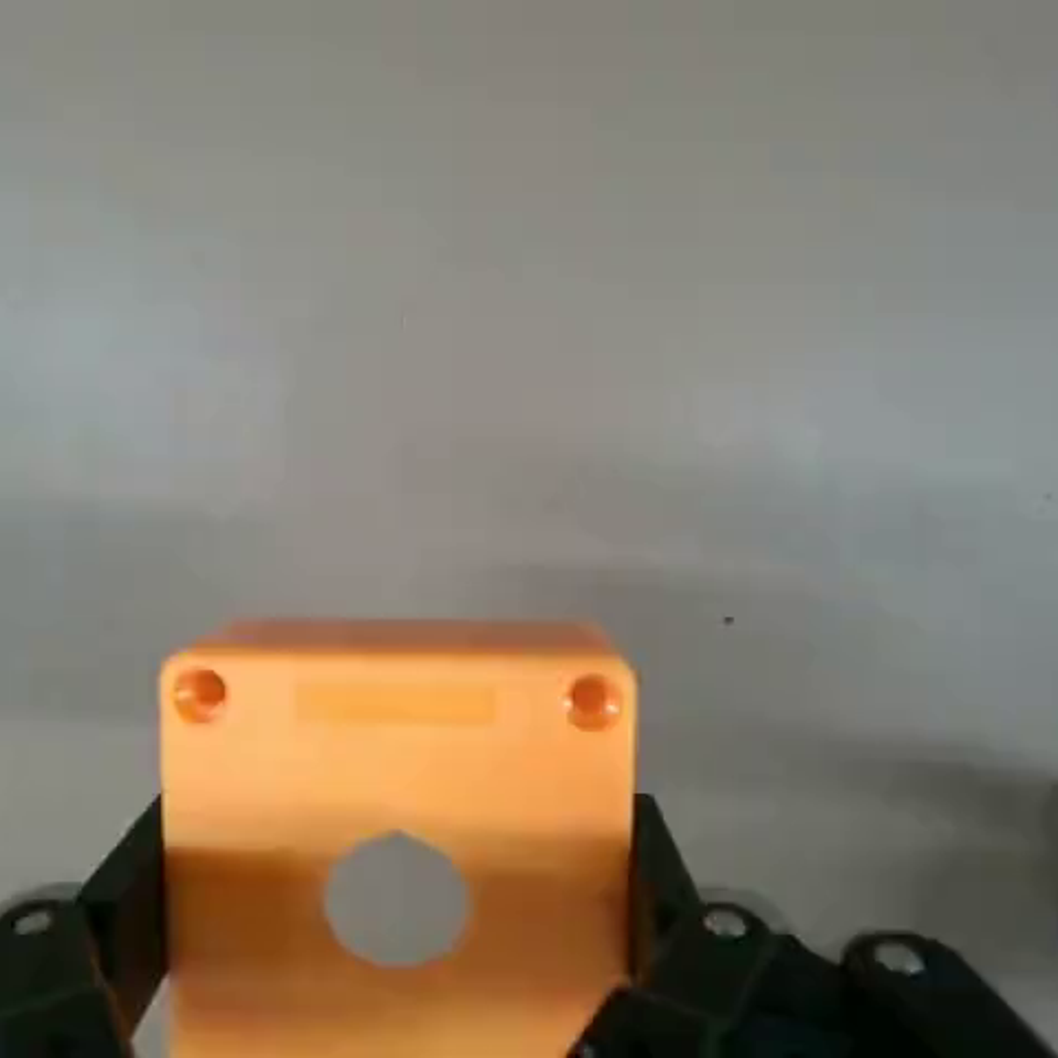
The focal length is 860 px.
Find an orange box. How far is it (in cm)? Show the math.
Pixel: (316, 737)
Endpoints: (166, 839), (629, 839)
Apparent size = 629 - 166 = 463 px
Real size ≈ 6.8 cm
Depth = focal length × real size / apparent size = 860 × 6.8 / 463 = 12.6 cm
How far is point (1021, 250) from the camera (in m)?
0.331
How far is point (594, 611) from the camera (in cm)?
34.0
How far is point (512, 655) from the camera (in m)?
0.127
